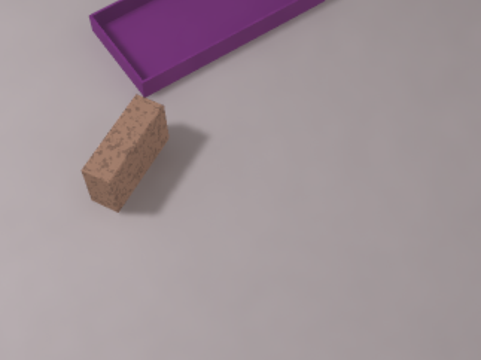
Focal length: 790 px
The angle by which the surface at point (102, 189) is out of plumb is 0°.
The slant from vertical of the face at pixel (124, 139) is 90°.
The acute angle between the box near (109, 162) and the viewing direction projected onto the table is 29°.
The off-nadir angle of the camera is 32°.
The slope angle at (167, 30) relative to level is 0°.
